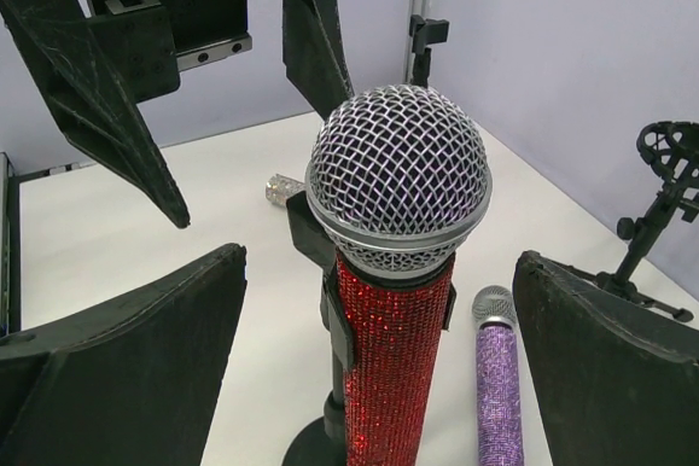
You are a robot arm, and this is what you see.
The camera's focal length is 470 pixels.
Along the approach vector, what's the offset from the TCP to the purple glitter microphone at (500, 438)? A rough figure will do.
Answer: 0.02 metres
How far must the arm move sideways so the gripper is aligned with the purple glitter microphone at (500, 438)?
(a) left by 0.10 metres
(b) right by 0.10 metres
Answer: b
